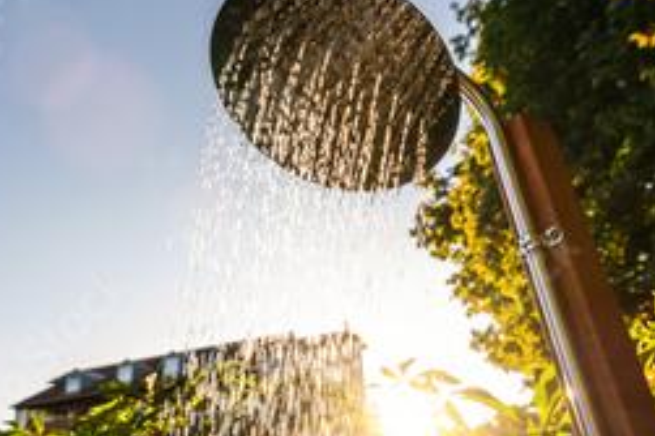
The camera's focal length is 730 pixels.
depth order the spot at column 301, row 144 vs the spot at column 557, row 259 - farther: spot at column 301, row 144
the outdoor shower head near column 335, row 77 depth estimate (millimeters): 687
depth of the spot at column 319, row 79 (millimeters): 689
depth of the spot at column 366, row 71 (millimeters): 659
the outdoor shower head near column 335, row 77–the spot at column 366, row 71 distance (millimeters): 39
